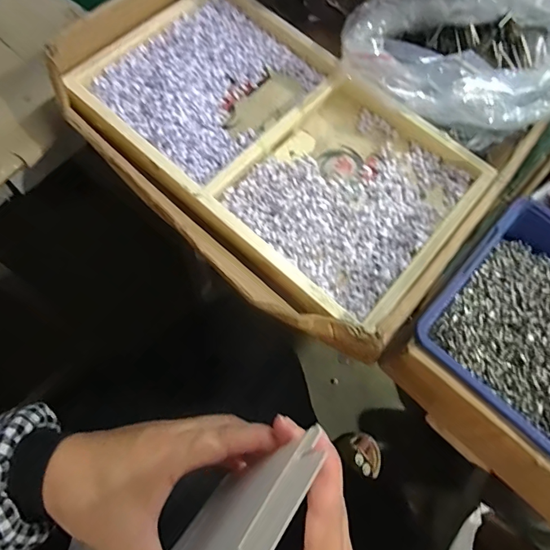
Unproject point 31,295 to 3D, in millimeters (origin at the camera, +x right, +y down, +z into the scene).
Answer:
(-352, 30, 608)

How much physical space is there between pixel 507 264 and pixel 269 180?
18.8 cm

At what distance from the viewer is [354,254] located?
341 millimetres

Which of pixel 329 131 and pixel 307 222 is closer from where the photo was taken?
pixel 307 222

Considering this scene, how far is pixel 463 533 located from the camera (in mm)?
639

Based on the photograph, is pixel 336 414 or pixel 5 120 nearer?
pixel 5 120

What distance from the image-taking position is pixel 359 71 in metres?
0.37

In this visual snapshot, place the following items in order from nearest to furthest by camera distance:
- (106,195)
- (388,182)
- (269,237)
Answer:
(269,237) < (388,182) < (106,195)

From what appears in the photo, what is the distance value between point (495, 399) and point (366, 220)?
0.15 meters

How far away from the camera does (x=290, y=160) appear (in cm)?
36.5

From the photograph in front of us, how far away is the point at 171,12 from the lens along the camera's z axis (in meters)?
0.39

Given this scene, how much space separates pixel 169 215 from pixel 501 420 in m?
0.26

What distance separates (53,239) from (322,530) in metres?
0.53

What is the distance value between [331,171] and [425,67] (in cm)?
11.1

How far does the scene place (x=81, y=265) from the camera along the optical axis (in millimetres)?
641

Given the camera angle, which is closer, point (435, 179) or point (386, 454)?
point (435, 179)

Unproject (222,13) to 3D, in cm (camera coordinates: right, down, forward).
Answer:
(-5.1, -25.3, 40.2)

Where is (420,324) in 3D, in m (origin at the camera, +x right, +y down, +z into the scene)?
(0.093, 0.031, 0.283)

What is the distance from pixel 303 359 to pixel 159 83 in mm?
842

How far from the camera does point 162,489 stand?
0.24 m

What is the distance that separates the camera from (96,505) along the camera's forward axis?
0.770ft

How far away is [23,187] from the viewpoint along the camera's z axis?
39.3 cm

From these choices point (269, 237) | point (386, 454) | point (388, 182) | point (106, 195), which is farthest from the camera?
point (386, 454)
